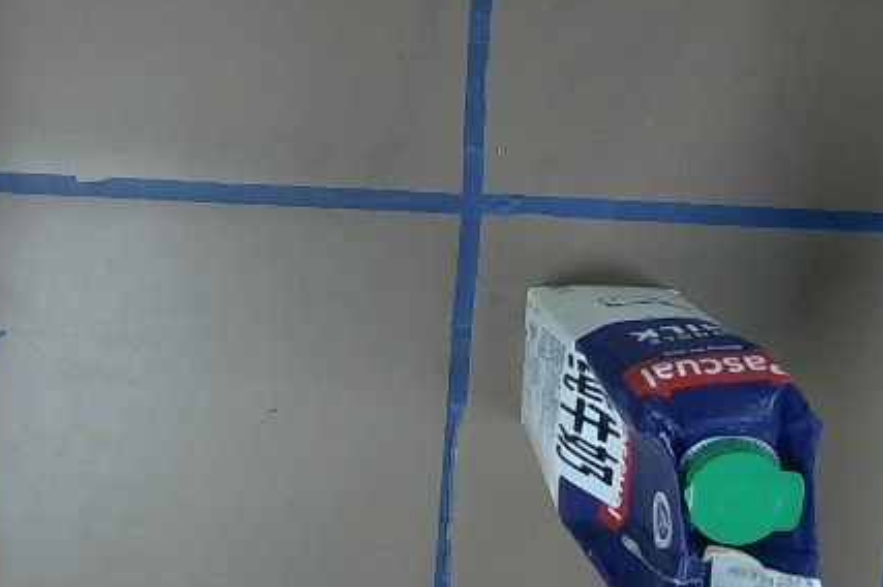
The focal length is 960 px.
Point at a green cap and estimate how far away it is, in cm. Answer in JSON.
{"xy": [743, 497], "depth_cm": 29.4}
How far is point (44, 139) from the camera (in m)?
0.459
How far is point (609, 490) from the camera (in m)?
0.350
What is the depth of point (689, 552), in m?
0.295
